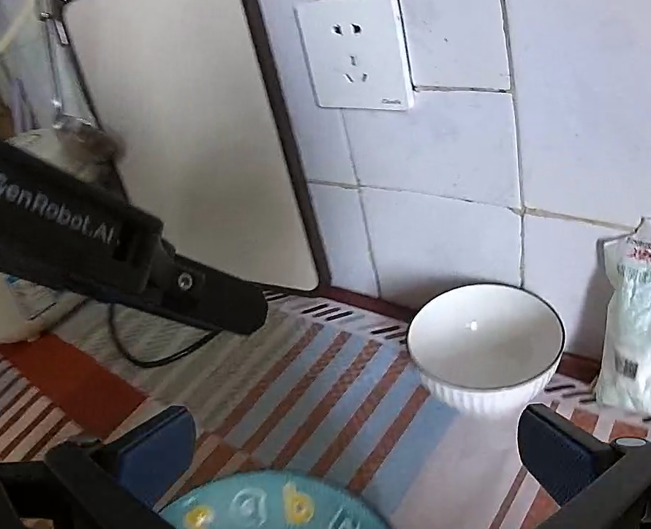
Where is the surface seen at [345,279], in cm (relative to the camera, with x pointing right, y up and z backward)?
(2.1, -1.5, -56.0)

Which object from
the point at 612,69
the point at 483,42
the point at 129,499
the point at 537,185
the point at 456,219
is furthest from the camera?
the point at 456,219

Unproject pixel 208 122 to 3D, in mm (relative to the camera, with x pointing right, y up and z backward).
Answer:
(-112, 136, -498)

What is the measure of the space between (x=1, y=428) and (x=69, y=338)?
146mm

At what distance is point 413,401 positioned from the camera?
0.428m

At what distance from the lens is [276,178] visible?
1.613ft

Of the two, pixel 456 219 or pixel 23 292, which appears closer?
pixel 456 219

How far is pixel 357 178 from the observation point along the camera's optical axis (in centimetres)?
47.2

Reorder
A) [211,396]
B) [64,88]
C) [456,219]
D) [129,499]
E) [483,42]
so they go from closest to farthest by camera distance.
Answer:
1. [129,499]
2. [483,42]
3. [456,219]
4. [211,396]
5. [64,88]

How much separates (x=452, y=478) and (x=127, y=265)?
31.1 centimetres

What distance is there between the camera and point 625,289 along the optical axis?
13.18 inches

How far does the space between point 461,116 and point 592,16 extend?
125 millimetres

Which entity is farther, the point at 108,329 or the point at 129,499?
the point at 108,329

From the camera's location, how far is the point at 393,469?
380 mm

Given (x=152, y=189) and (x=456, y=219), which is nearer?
(x=456, y=219)

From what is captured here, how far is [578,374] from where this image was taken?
1.345 ft

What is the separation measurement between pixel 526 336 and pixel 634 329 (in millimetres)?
94

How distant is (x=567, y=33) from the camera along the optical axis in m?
0.287

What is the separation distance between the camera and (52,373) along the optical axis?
568 mm

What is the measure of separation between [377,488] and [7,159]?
34.3cm

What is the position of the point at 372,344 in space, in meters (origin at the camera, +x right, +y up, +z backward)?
(0.043, -0.074, -0.491)

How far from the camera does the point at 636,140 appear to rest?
29.9cm

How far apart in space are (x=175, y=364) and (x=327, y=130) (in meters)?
0.276
